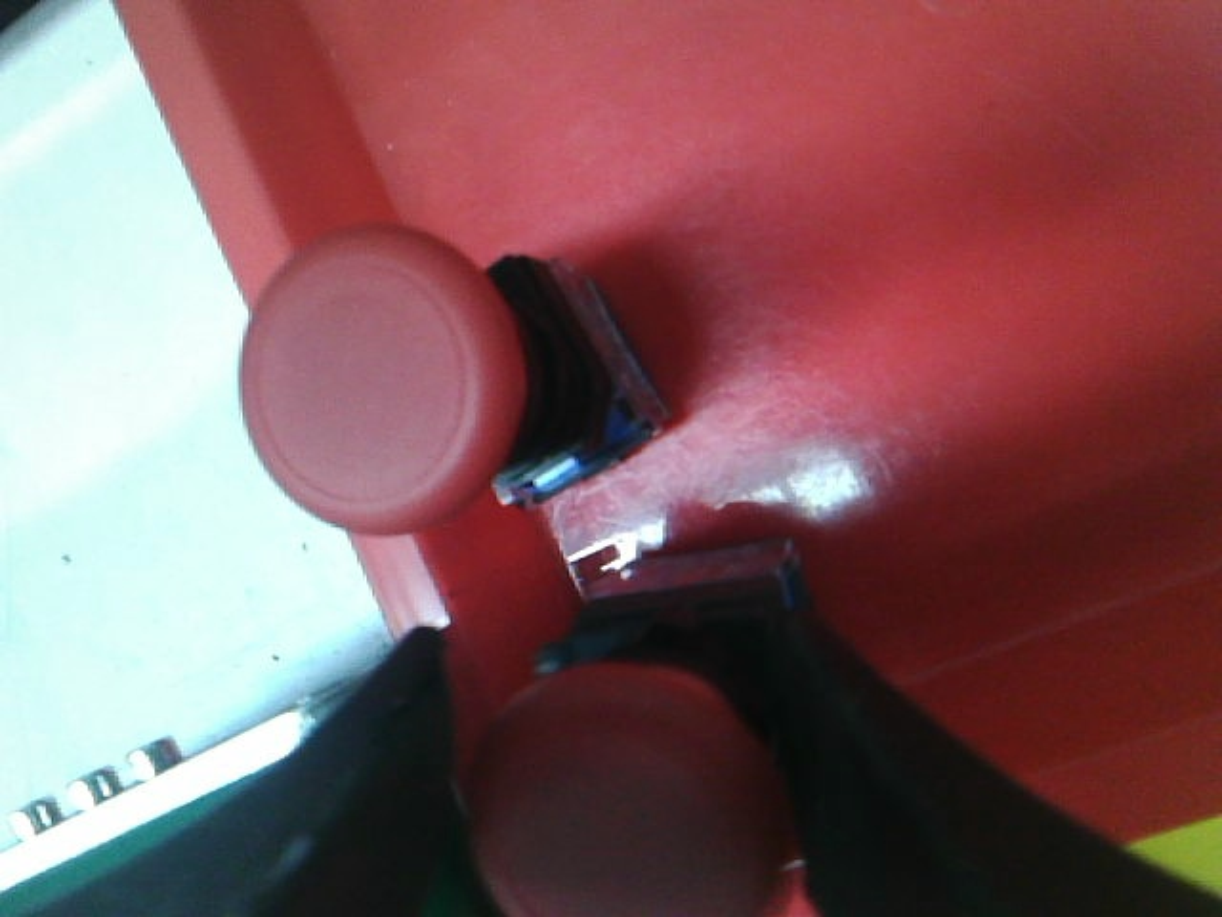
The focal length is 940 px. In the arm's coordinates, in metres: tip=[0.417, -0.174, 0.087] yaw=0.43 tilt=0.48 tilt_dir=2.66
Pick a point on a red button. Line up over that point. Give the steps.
Red button: pixel (384, 371)
Going straight down, the gripper lands at: (629, 694)
Error right in the image ≈ -0.026 m
Error up in the image ≈ 0.041 m
Image right, in the arm's axes = (cos(yaw), sin(yaw)) = (cos(0.43), sin(0.43)) = (0.909, 0.417)
Image up, in the arm's axes = (-sin(yaw), cos(yaw)) = (-0.417, 0.909)
Move = error right * image right + error up * image up = -0.026 * (0.909, 0.417) + 0.041 * (-0.417, 0.909) = (-0.041, 0.026) m
Target = tip + move = (0.417, -0.174) + (-0.041, 0.026) = (0.376, -0.148) m
Length of the move = sqrt((-0.041)^2 + 0.026^2) = 0.049 m
Lined up to begin with (within 0.02 m)? 0.049 >= 0.02, so no
